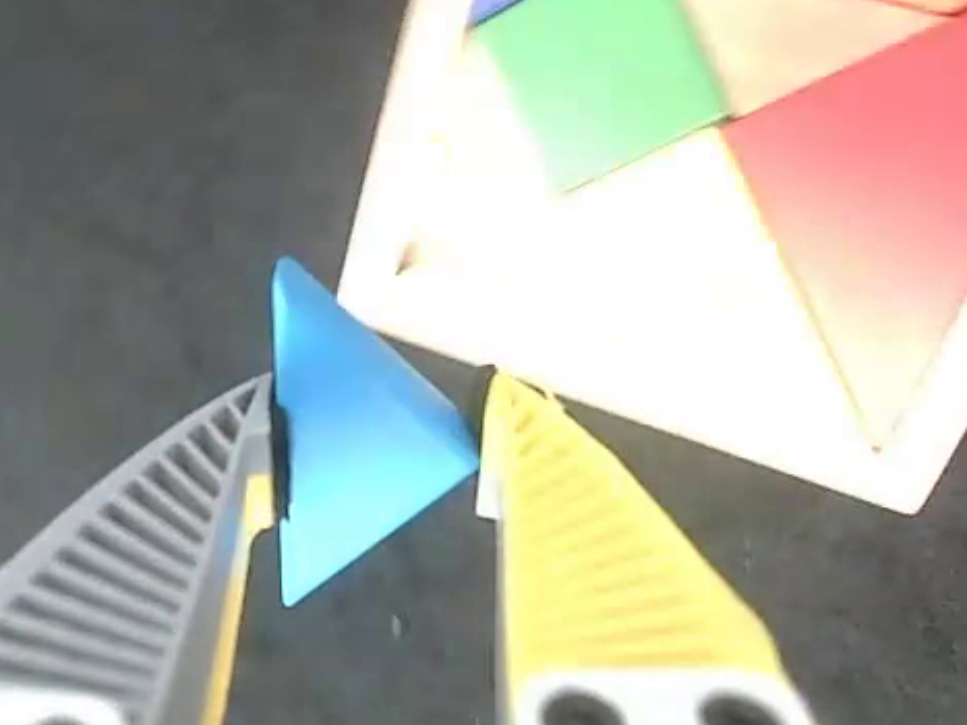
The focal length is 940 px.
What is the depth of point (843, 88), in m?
0.16
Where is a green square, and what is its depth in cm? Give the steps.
Position in the image: (607, 59)
Edges: (518, 113), (690, 22)
Apparent size = sqrt((690 - 518)**2 + (113 - 22)**2) = 195 px
Actual size ~ 3.4 cm
Distance from the camera = focal length * actual size / apparent size = 940 * 3.4 / 195 = 16.4 cm
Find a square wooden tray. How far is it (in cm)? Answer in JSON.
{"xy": [421, 112], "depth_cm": 18.8}
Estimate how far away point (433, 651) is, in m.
0.23
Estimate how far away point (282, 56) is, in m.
0.20
